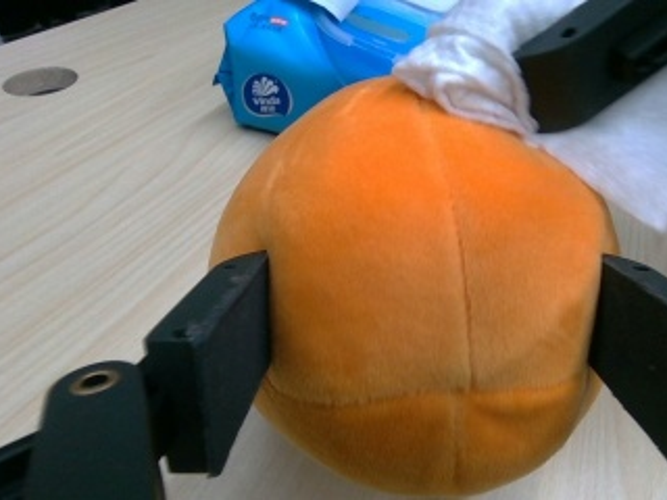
**To stop the blue pack from being pushed sideways into the orange plush ball, which side of the blue pack should a stopper go on, right or left, as the camera sees it?
[A] right [B] left**
[A]

**Which half of the photo could be discarded by mistake without losing the orange plush ball, right or left?
[A] left [B] right**
[A]

**In a nearest-first ordering of the blue pack and the orange plush ball by distance from the camera, would placing the orange plush ball second be wrong or correct?
[A] wrong [B] correct**
[A]

